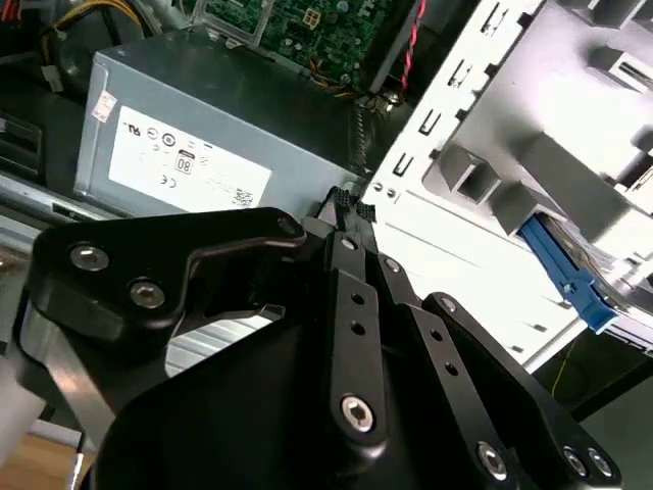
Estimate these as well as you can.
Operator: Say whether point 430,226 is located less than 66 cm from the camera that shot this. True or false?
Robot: True.
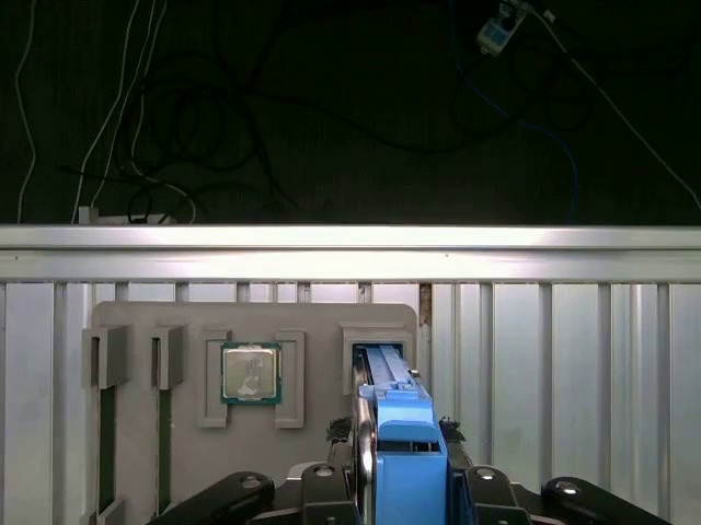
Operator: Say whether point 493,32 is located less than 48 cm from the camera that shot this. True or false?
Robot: False.
